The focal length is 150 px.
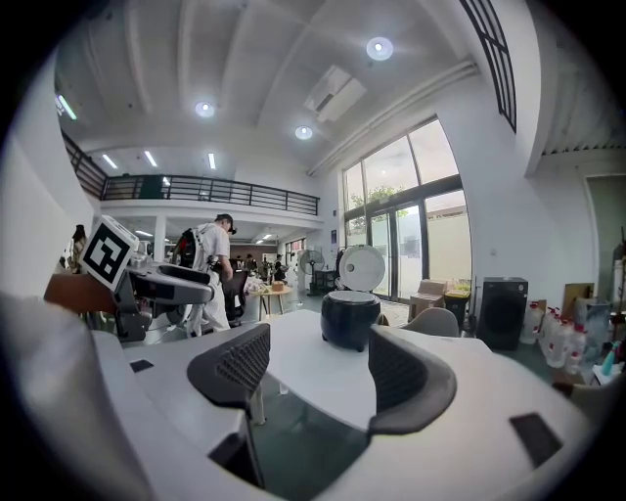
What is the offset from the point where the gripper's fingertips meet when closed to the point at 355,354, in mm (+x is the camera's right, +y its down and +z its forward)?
(179, 386, 466)

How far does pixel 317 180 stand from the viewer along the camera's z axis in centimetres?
682.7

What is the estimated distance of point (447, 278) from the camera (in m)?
2.64

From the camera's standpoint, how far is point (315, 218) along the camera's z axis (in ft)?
20.36

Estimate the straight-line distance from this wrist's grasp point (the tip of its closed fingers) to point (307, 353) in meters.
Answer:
0.63

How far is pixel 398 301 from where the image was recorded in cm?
366.9

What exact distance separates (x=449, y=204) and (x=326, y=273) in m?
4.41

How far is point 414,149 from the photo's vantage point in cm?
311.7

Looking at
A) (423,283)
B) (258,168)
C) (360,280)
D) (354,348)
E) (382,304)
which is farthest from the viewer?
(258,168)

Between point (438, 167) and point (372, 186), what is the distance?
7.153ft

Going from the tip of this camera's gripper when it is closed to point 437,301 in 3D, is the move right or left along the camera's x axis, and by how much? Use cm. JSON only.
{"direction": "right", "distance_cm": 219.6}

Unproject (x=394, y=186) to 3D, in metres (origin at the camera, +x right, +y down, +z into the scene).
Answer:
(2.277, -2.011, 3.801)

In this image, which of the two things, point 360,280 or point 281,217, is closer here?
point 360,280

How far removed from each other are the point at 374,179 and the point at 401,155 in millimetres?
1177

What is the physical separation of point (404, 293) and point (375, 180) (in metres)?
3.61

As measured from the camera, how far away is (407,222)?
3.52 meters

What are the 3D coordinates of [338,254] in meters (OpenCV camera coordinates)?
(0.782, -0.013, 5.126)

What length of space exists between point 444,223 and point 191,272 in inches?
159.48

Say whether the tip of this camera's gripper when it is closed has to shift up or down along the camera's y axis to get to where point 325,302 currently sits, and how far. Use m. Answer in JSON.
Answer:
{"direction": "down", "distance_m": 0.178}

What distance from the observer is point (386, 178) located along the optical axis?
4019 millimetres

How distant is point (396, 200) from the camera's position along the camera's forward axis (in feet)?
12.11

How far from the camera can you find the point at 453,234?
2.53 m

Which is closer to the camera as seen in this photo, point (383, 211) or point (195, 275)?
point (195, 275)

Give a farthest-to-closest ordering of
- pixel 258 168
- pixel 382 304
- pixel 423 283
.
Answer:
pixel 258 168, pixel 382 304, pixel 423 283

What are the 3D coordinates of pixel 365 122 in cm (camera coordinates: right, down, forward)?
(146.4, -398.3, 344.9)

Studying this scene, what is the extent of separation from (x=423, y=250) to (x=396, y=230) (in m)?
0.94

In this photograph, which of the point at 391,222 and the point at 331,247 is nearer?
the point at 391,222
